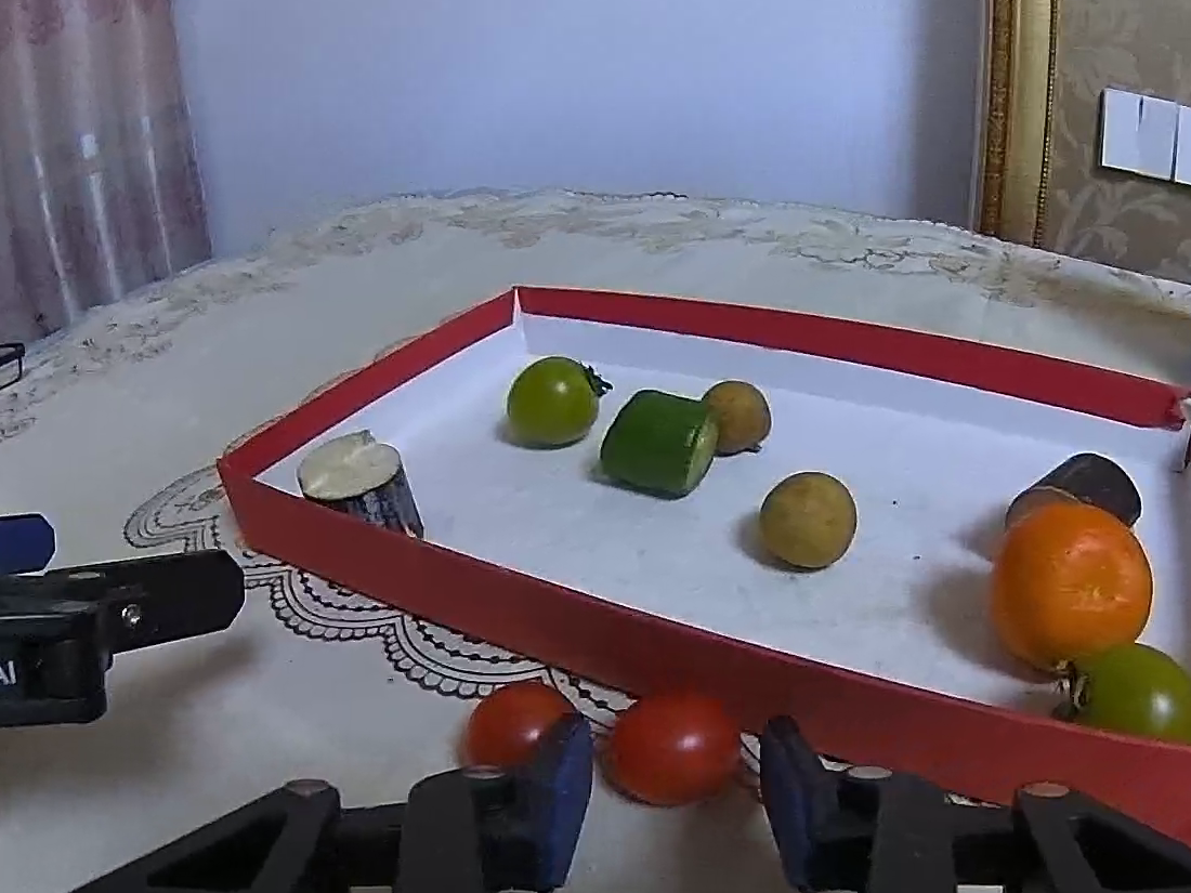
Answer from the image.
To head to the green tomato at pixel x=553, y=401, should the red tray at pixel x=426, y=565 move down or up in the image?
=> up
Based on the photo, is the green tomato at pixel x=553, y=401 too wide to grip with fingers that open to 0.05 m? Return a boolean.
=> false
